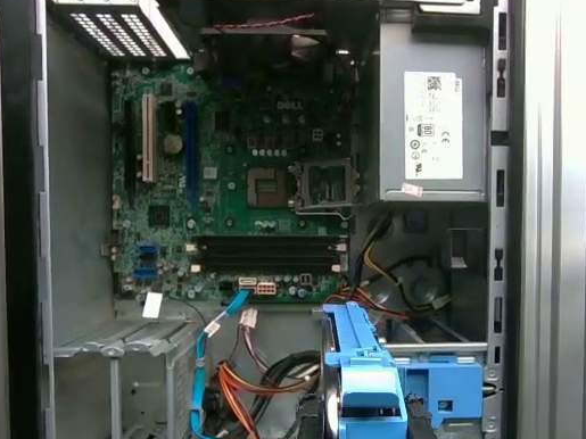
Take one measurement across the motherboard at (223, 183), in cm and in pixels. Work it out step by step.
Physical size: about 24.5 cm
Opposite edges: (113, 181), (354, 186)
Apparent size = sqrt((354 - 113)^2 + (186 - 181)^2) = 241 px
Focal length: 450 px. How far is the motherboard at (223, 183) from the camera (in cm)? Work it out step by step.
Depth = focal length * physical size / apparent size = 450 * 24.5 / 241 = 45.7 cm
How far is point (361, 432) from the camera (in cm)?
13.3
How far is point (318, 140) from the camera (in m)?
0.455
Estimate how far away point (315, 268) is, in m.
0.464
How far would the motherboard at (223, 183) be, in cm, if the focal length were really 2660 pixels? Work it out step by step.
Depth = focal length * physical size / apparent size = 2660 * 24.5 / 241 = 270.4 cm
